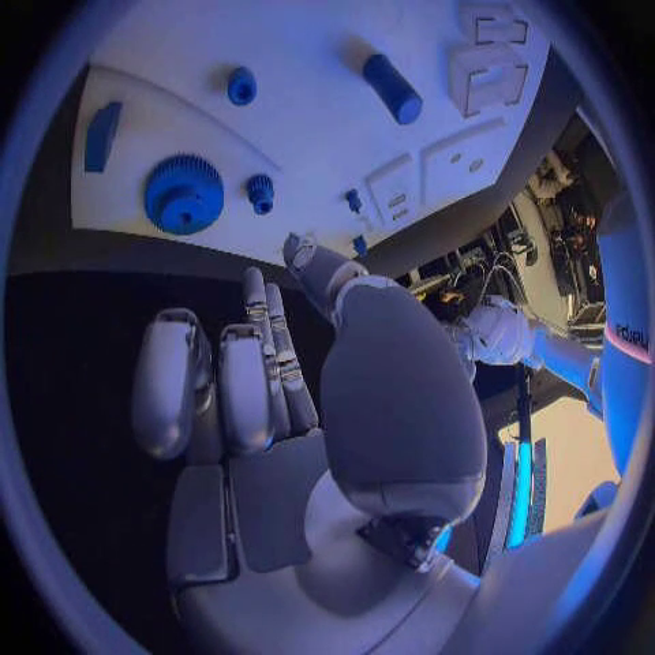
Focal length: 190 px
How far from the camera would you say the point at (304, 209) is in cm?
18.3 centimetres.
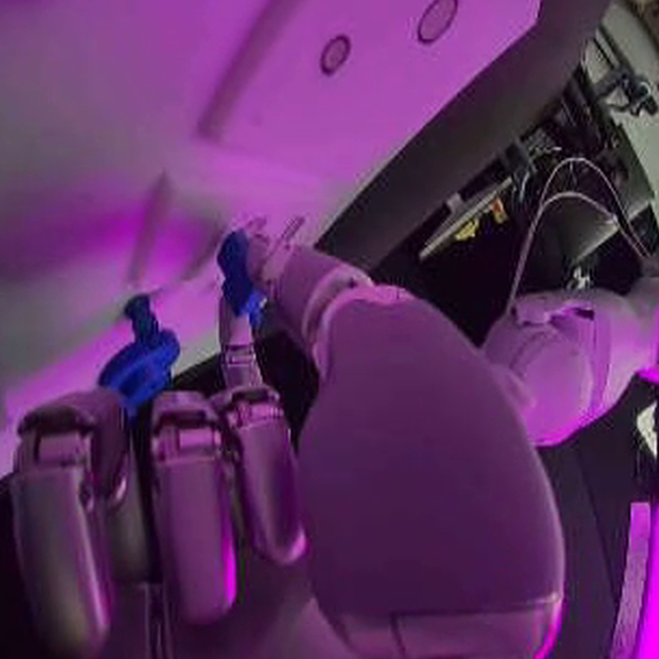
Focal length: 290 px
How far from the camera would you say the point at (447, 109) is in cm?
18.6 centimetres.
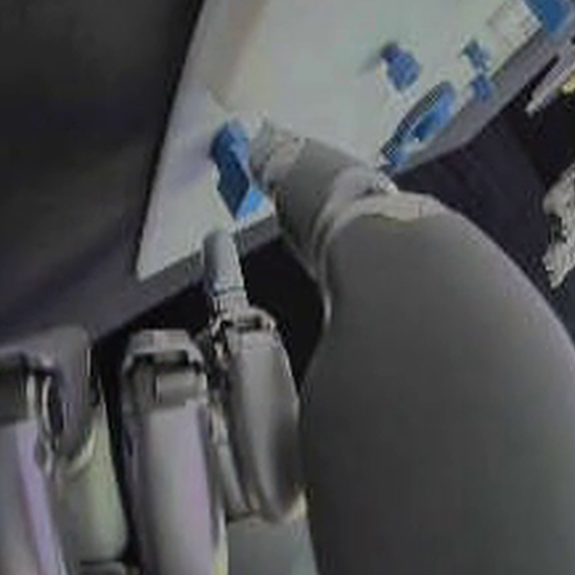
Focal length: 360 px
How far from the camera would you say the point at (149, 107) is in cm?
11.5 centimetres.
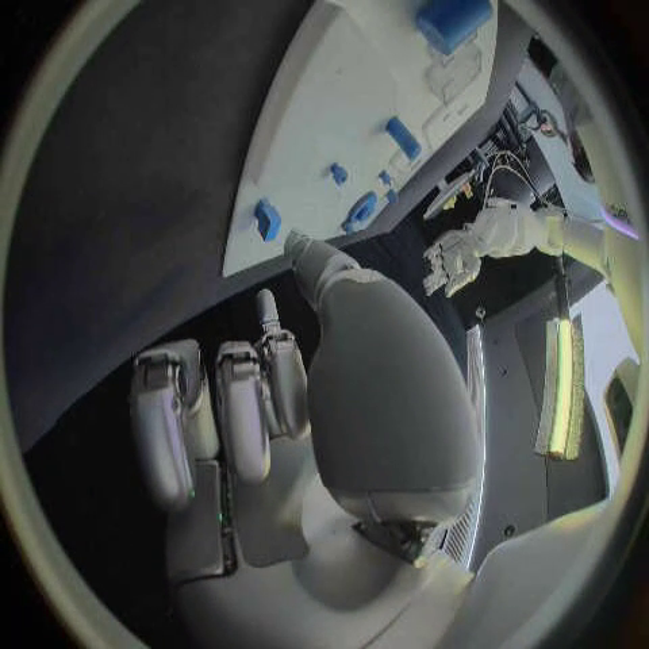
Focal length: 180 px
How far from the camera would you say the point at (292, 172) is in cm?
12.6 centimetres.
